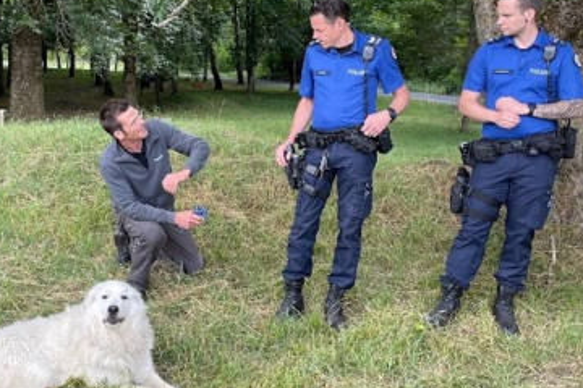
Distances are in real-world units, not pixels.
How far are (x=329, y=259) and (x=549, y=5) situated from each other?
338cm

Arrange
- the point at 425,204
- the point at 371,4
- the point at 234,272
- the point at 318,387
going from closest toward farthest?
the point at 318,387 < the point at 234,272 < the point at 425,204 < the point at 371,4

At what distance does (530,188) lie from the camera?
16.4ft

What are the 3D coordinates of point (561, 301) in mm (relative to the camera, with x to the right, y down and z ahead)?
(2020, 813, 5772)

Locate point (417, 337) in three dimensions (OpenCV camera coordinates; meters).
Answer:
(0.80, 0.93, 4.84)

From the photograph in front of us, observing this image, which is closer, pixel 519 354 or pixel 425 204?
pixel 519 354

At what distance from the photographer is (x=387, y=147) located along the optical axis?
16.8ft

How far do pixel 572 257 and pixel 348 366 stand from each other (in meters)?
3.20

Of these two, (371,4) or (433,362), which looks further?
(371,4)

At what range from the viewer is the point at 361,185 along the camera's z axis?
5105 mm

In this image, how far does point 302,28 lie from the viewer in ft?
89.7

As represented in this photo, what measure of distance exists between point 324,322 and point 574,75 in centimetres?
231

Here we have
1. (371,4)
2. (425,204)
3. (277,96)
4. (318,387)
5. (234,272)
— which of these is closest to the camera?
(318,387)

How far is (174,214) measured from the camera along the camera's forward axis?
17.3ft

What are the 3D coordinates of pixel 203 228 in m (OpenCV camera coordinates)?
(-0.85, 0.33, 6.96)

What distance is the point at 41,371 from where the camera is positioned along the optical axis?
398cm

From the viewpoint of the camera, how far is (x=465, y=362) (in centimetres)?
459

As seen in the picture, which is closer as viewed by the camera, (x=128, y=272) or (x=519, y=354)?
(x=519, y=354)

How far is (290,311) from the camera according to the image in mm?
5294

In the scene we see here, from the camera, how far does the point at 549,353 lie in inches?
189

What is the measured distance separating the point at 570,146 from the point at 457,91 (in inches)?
1288

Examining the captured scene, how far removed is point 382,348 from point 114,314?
1.73 m

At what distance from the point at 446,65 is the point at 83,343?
26980 millimetres
